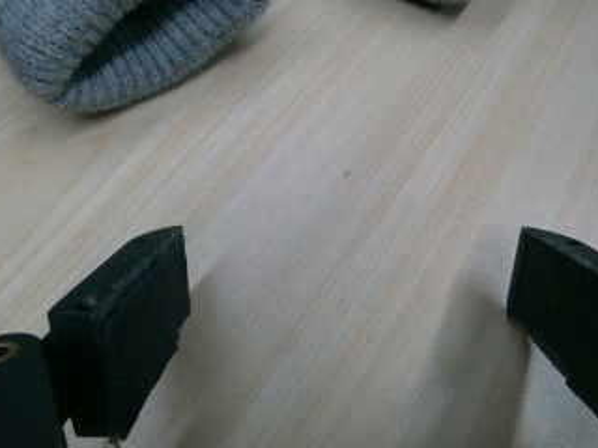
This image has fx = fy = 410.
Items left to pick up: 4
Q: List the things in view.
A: Black gripper jaws, a grey knitted item, a wood-grain surface and part of a dark object at the top edge.
Q: I'd like the distance from the camera to the spot at column 367, row 312. Answer in inches.
A: 4.1
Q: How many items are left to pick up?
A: There are 4 items left to pick up.
Q: Is the grey mitten at pixel column 124, row 47 nearer than 3 inches to the camera or not? Reply YES or NO.
A: NO
Q: Please estimate how far the spot at column 327, row 336 lies from the grey mitten at pixel column 124, row 47. Answer in inches.
A: 4.2
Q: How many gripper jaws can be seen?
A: Two jaws
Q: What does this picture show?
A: A robot gripper's black jaws are open above a light wood-grain surface, with a grey knitted item near the top left corner.
